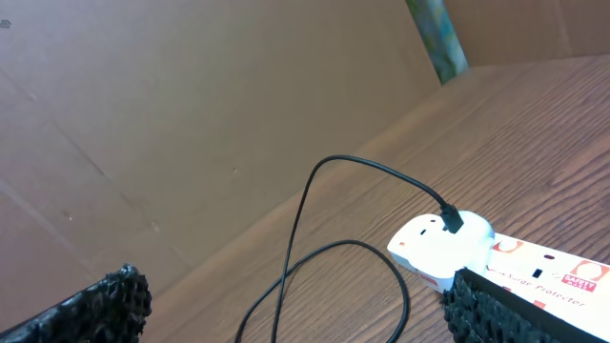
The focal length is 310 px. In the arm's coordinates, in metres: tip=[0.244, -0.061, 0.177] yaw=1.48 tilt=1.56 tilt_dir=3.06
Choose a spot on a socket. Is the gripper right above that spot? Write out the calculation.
Socket: pixel (558, 284)
Where the gripper would land: below the picture
Error right in the picture ≈ 0.100 m
Error up in the picture ≈ 0.088 m
Picture right, in the arm's axes = (cos(yaw), sin(yaw)) = (cos(1.48), sin(1.48)) = (0.091, 0.996)
Picture up, in the arm's axes = (-sin(yaw), cos(yaw)) = (-0.996, 0.091)
Move = error right · picture right + error up · picture up = 0.100 · (0.091, 0.996) + 0.088 · (-0.996, 0.091) = (-0.079, 0.108) m
Target = tip + move = (0.244, -0.061) + (-0.079, 0.108) = (0.165, 0.047) m
Distance to move = √((-0.079)² + 0.108²) = 0.134 m
Lined up (within 0.02 m)? 0.134 ≥ 0.02, so no
